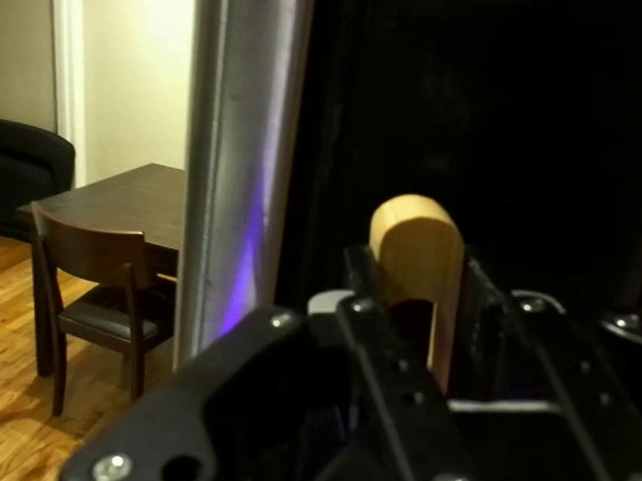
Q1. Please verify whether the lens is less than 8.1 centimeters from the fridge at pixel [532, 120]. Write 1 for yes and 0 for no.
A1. 0

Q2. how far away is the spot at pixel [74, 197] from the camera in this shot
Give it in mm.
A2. 2281 millimeters.

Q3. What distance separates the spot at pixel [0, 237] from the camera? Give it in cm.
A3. 369.7 centimeters.

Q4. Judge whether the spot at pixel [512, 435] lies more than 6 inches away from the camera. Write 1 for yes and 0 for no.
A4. 0

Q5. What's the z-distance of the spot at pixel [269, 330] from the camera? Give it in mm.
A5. 116 millimeters.

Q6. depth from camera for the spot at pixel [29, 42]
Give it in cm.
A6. 350.9 centimeters.

